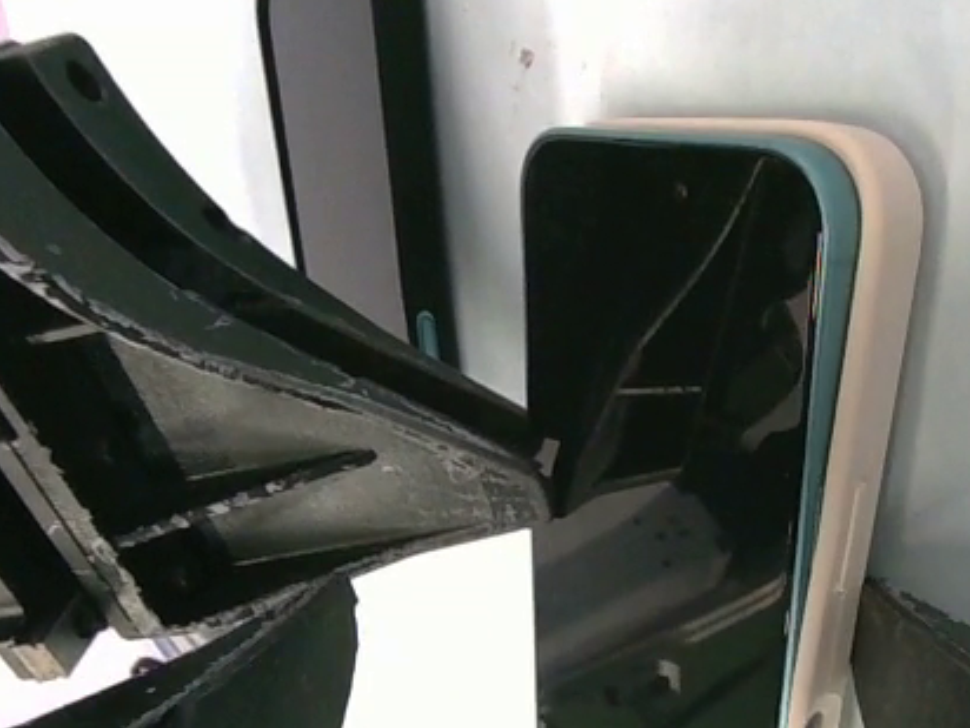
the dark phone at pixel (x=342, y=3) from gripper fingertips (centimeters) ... 16.1
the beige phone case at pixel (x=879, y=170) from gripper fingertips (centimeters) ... 7.5
